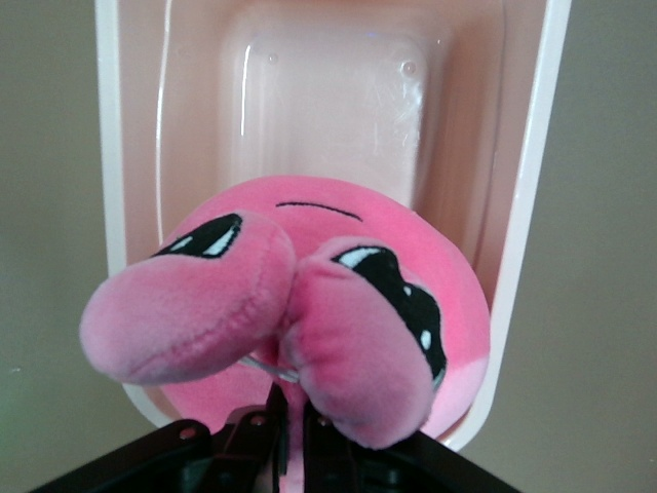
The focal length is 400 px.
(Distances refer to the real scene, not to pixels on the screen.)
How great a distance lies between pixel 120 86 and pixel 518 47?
0.746 ft

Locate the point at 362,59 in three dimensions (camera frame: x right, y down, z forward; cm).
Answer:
(2.6, -15.5, 32.5)

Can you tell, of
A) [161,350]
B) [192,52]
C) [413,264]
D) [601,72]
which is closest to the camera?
[161,350]

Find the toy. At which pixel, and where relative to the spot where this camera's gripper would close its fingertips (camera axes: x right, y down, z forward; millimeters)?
(308,298), offset (5, -46, -58)

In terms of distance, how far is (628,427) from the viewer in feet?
1.302

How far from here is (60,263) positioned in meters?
0.386

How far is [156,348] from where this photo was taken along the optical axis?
0.091 meters

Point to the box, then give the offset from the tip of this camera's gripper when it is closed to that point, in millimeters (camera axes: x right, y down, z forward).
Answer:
[522,204], offset (119, -84, 61)

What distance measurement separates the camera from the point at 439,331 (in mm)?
112

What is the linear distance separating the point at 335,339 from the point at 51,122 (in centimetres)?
38.1

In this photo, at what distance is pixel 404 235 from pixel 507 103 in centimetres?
14.1

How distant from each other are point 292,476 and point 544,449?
38.9 cm

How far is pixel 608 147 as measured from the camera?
0.333 meters

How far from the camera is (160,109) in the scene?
25.9cm

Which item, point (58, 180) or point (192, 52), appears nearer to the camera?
point (192, 52)

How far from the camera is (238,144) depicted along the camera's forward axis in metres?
0.345

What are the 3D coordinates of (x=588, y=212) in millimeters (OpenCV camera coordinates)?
(227, -32, 346)

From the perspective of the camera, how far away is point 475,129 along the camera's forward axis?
0.284 m

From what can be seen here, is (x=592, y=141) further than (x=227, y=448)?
Yes
